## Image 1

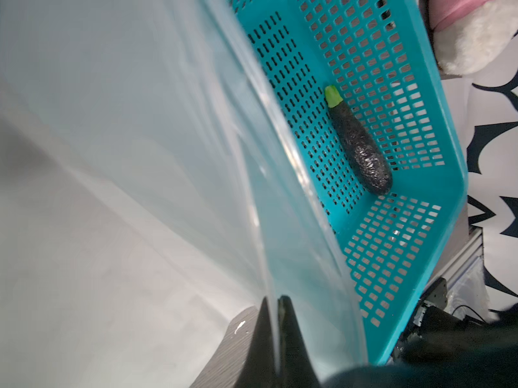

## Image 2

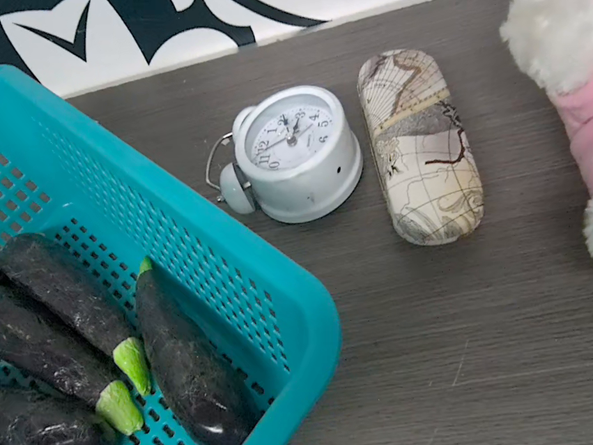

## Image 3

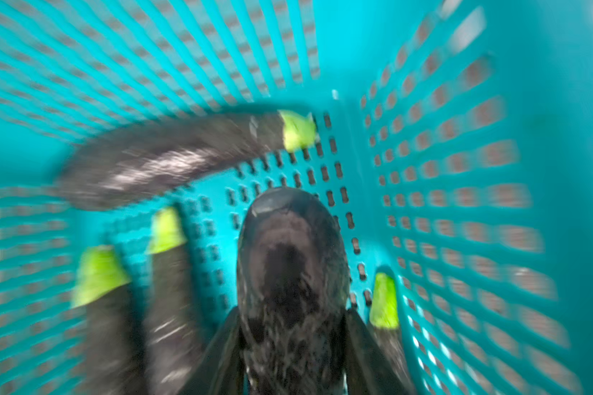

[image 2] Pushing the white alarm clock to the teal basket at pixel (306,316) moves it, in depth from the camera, closer
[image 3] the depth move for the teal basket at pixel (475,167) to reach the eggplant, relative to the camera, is farther
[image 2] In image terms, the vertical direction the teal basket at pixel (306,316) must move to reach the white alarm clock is up.
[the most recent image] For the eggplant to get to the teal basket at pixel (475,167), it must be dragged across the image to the right.
